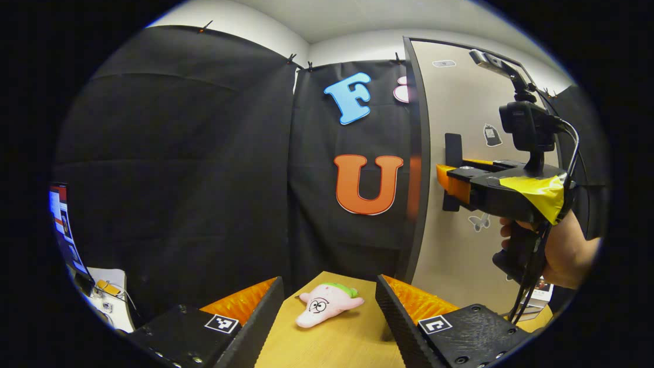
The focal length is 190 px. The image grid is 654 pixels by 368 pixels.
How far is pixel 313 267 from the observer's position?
85.7 centimetres

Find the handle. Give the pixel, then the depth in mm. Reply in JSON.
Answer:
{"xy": [452, 154], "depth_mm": 254}

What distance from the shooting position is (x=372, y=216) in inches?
29.29

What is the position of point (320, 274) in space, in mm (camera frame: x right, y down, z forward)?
(-33, 475, 776)

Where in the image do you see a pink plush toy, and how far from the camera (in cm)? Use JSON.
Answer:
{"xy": [329, 304], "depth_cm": 43.5}

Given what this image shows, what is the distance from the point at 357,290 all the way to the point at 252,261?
487 mm

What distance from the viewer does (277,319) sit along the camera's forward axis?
422mm

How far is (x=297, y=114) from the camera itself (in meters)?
0.895

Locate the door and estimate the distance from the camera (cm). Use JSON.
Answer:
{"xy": [467, 260], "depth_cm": 25.8}

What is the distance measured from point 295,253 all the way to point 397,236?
52.2 centimetres

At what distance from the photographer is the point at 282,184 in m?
0.838

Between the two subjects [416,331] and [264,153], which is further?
[264,153]

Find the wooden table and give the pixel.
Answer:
(349, 348)

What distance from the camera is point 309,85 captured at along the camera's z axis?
35.74 inches

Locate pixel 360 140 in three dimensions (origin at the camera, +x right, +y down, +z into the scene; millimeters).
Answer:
(143, -216, 794)

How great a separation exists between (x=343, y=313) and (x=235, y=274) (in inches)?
20.41

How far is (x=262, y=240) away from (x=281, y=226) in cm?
12.0

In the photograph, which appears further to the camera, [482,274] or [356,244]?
[356,244]

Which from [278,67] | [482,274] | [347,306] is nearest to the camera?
[482,274]

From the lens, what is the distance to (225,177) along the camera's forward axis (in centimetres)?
67.4

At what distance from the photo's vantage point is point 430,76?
28.6 cm
